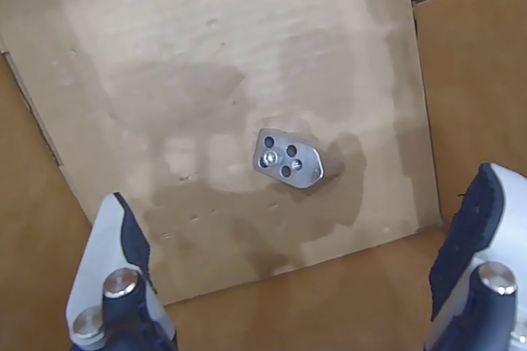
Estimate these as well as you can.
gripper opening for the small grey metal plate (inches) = 1.1
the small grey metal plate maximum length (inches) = 1.7
